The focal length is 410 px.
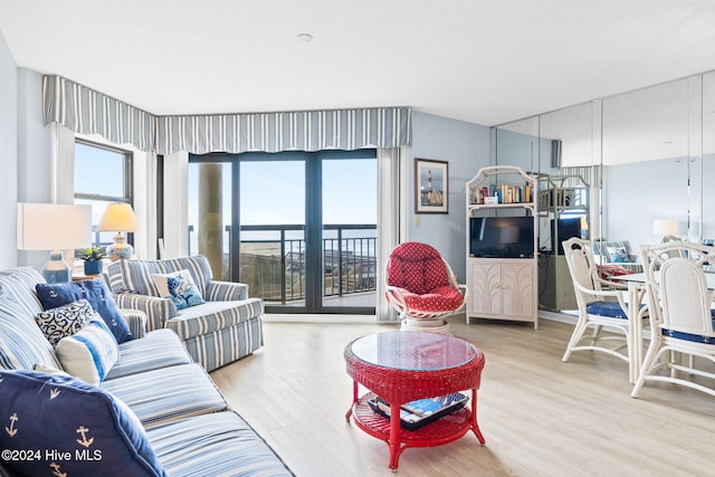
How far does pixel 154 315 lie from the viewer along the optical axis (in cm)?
293

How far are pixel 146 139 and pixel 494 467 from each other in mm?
4686

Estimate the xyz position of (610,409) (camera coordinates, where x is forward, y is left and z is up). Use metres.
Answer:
(2.45, -1.52, -1.03)

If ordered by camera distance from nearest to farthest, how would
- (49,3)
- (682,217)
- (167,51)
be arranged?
(49,3) → (167,51) → (682,217)

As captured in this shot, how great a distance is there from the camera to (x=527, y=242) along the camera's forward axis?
453cm

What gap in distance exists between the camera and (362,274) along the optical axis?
5043 millimetres

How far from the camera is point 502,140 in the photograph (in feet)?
17.6

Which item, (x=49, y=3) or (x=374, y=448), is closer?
(x=374, y=448)

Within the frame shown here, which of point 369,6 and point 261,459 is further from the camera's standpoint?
point 369,6

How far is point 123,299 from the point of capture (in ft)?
10.1

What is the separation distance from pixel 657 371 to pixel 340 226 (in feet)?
10.8

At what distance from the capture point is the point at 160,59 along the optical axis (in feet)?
10.6

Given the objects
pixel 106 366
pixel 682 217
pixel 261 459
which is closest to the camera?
pixel 261 459

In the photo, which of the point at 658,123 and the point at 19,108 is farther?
the point at 658,123

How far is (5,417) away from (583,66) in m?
4.12

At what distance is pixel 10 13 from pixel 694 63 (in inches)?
200

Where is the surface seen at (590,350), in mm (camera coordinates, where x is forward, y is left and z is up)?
(3432, -1964, -942)

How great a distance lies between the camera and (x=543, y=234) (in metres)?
4.88

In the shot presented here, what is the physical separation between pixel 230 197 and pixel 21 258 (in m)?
2.14

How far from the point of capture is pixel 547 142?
4.87 m

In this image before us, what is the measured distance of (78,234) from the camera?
3080 mm

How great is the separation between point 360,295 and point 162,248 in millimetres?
2452

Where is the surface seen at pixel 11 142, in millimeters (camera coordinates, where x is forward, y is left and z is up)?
(3256, 2767, 769)
